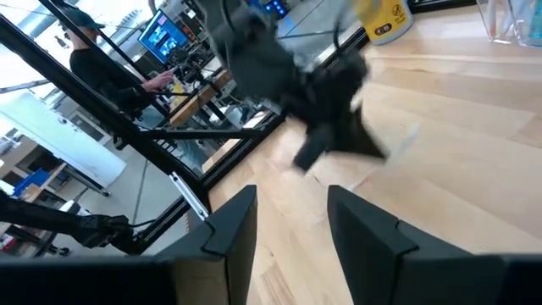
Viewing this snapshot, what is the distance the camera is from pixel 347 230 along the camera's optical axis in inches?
3.38

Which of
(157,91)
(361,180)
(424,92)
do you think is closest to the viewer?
(361,180)

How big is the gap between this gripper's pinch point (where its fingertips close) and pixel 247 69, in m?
0.204

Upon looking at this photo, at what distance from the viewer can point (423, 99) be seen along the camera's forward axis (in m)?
0.462

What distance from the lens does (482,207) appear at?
29.2 centimetres

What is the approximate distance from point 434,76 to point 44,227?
0.867m

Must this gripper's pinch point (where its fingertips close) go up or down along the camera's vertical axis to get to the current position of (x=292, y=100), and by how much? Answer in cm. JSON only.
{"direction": "up", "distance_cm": 7.9}

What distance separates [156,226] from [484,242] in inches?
29.23

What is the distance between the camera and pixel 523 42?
40.4 cm

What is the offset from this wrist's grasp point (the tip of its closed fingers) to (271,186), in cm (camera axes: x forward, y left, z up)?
(46.7, 0.6, -5.8)

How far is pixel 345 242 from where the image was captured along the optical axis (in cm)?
8.9

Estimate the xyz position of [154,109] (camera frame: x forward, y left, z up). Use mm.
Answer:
(2056, 861, 303)

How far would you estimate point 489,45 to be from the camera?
449 mm

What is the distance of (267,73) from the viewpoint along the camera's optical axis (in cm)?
27.9

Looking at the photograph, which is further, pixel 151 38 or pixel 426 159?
pixel 151 38

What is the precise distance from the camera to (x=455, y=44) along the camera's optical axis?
0.506m

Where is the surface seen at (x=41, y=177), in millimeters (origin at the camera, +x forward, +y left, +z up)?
(4533, 3786, -457)

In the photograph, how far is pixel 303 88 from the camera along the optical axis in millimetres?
326

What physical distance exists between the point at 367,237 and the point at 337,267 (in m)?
0.315

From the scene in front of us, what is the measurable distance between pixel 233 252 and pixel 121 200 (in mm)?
5085

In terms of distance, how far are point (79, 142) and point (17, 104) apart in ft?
3.479

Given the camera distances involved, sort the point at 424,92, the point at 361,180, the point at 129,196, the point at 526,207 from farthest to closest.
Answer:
the point at 129,196
the point at 424,92
the point at 361,180
the point at 526,207

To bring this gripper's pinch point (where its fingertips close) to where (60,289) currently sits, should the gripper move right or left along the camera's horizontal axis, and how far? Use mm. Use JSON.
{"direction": "left", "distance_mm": 37}

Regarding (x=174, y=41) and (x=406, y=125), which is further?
(x=174, y=41)

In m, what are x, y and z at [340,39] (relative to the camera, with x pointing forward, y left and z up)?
(0.863, -0.222, 0.348)

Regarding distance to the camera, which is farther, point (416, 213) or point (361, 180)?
point (361, 180)
